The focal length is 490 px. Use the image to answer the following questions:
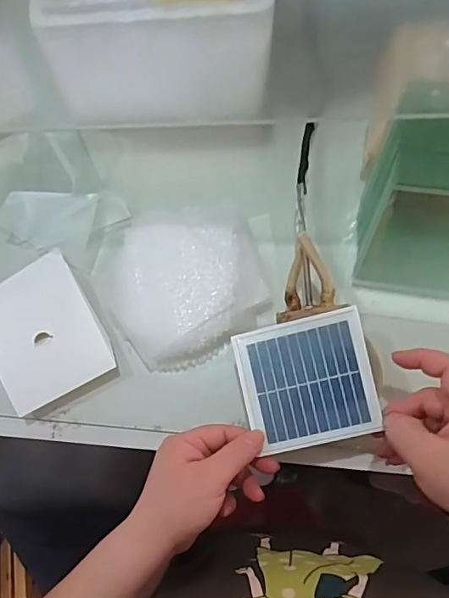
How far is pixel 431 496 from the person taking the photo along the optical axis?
0.32 metres

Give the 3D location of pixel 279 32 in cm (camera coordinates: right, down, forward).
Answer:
(4.1, -21.1, 53.4)

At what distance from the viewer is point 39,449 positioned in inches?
18.86

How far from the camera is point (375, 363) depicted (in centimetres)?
38.6

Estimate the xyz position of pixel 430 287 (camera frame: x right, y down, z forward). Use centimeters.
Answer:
(16.6, 0.1, 45.2)

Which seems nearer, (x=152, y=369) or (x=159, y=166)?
(x=152, y=369)

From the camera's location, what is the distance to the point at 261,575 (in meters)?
0.31

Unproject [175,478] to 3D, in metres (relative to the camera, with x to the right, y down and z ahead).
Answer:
(-0.034, 0.128, 0.329)

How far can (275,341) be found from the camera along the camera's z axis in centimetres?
39.2

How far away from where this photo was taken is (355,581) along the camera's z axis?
0.982 ft

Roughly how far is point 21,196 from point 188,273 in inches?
6.39

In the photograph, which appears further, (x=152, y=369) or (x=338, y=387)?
(x=152, y=369)

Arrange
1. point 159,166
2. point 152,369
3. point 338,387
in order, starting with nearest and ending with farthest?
point 338,387 < point 152,369 < point 159,166

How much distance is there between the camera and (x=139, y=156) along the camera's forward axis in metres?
0.50

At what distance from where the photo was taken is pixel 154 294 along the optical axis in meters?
0.44

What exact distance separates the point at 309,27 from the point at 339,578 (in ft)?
1.50

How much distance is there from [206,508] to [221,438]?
5.8 centimetres

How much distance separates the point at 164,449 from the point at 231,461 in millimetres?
53

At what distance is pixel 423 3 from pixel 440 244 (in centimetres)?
19.6

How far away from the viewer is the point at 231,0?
1.348 feet

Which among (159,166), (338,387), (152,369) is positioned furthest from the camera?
(159,166)

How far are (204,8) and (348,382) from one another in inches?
10.66
